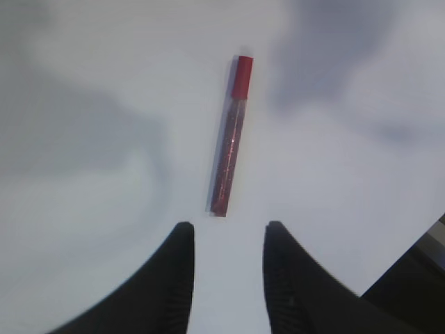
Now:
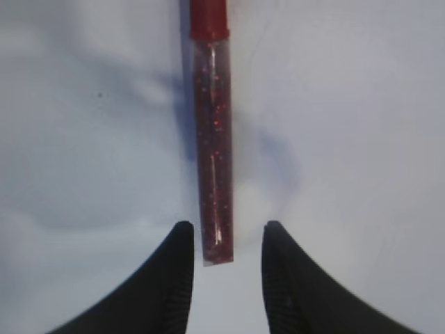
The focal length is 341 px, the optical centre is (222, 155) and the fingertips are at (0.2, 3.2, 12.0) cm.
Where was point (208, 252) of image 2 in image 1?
[214, 205]
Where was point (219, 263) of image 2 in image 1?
[218, 216]
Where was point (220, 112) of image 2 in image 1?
[237, 131]
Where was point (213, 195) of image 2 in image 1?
[225, 170]
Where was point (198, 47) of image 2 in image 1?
[233, 100]
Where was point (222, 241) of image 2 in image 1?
[223, 200]
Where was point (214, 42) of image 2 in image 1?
[240, 100]
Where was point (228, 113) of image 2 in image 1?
[239, 133]
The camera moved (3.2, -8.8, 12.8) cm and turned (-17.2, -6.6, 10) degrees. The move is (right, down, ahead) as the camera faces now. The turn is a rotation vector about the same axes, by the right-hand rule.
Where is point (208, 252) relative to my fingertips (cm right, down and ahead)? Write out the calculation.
Match in image 1: (214, 205)
Lens distortion: small
Corrected for the turn = (214, 205) rotated by (17.2, 6.6, -10) degrees = (253, 99)
Parallax in y = 99 - 252 = -153 px
Pixels from centre = 99 - 155 = -56 px
Depth = (focal length * move down - pixels from centre * move ahead) / parallax = (341 * (-8.8) - (-56) * 12.8) / (-153) = (-3000.8 - (-716.8)) / (-153) = -2284 / (-153) = 14.9 cm
Right of the camera = (x - centre x) * depth / focal length = (208 - 222) * 14.9 / 341 = -0.6 cm
Down from the camera = (y - centre y) * depth / focal length = (252 - 155) * 14.9 / 341 = 4.2 cm
Offset = (right, down, depth) - fingertips = (-0.6, 4.2, 14.9) - (0.2, 3.2, 12.0) = (-0.8, 1.0, 2.9) cm
Between the fingers? no
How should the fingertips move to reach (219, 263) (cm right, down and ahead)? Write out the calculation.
Match in image 1: (218, 216)
Lens distortion: small
Corrected for the turn = (218, 216) rotated by (17.2, 6.6, -10) degrees = (259, 110)
Parallax in y = 110 - 263 = -153 px
Pixels from centre = 110 - 155 = -45 px
Depth = (focal length * move down - pixels from centre * move ahead) / parallax = (341 * (-8.8) - (-45) * 12.8) / (-153) = (-3000.8 - (-576)) / (-153) = -2424.8 / (-153) = 15.8 cm
Right of the camera = (x - centre x) * depth / focal length = (219 - 222) * 15.8 / 341 = -0.1 cm
Down from the camera = (y - centre y) * depth / focal length = (263 - 155) * 15.8 / 341 = 5.0 cm
Offset = (right, down, depth) - fingertips = (-0.1, 5.0, 15.8) - (0.2, 3.2, 12.0) = (-0.3, 1.8, 3.8) cm
Between the fingers? no
